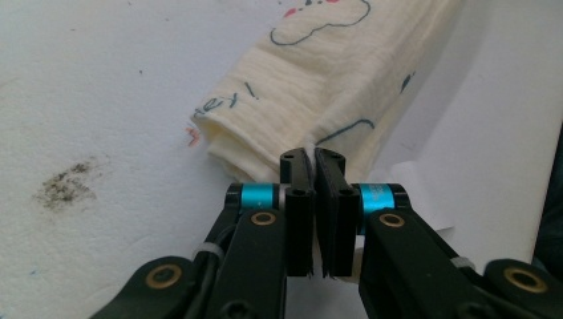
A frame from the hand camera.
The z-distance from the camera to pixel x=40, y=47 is 162 millimetres.
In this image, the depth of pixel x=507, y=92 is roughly 166 millimetres.
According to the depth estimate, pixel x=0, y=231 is 110 millimetres from the camera.
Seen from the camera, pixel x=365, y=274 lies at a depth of 75 millimetres.
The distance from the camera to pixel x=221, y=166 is 119 millimetres.
